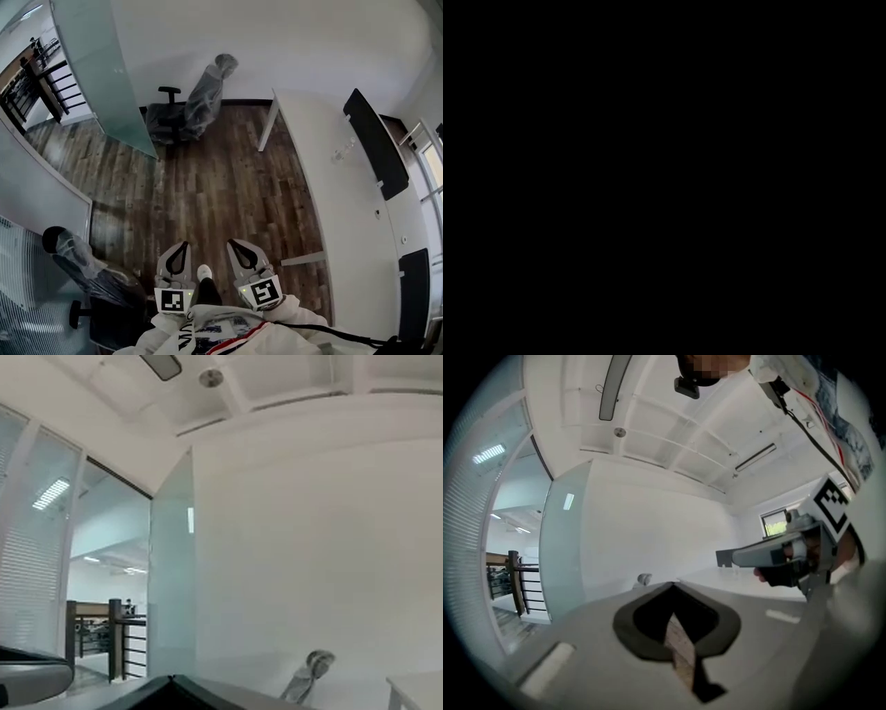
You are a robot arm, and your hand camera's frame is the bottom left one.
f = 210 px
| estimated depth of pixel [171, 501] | 5.3 feet. |
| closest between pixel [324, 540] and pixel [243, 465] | Pixel [324, 540]. |
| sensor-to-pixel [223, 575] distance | 6.0 feet. |
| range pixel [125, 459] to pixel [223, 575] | 4.6 feet. |
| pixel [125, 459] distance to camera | 5.8 feet. |
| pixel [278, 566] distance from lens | 5.6 feet. |
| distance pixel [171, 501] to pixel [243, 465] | 3.1 feet. |
